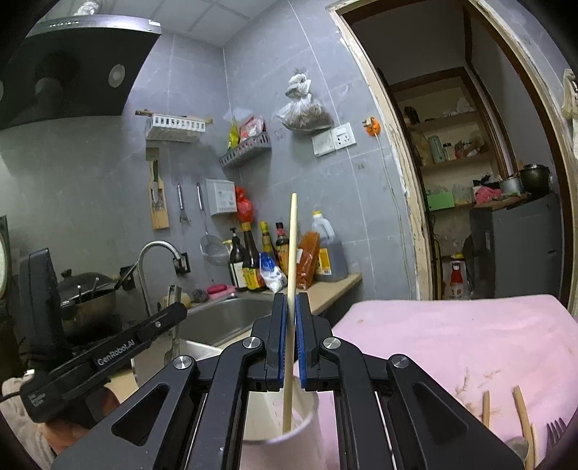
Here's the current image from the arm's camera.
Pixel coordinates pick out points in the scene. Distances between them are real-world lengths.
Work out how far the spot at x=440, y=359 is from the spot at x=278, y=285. Just about 62.1 centimeters.
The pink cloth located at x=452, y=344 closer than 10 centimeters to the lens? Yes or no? No
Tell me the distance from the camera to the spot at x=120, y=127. 62.6 centimeters or so.
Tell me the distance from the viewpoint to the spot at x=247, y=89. The spot at x=247, y=89 sits about 98.2 centimeters away.
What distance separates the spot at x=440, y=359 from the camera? Somewhere near 21.0 centimeters.
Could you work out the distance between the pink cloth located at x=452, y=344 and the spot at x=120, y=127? That's roughly 116.9 centimeters.
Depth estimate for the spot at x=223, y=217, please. Close to 99.9 centimeters.
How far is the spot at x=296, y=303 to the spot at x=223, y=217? I'd say 94.2 centimeters.
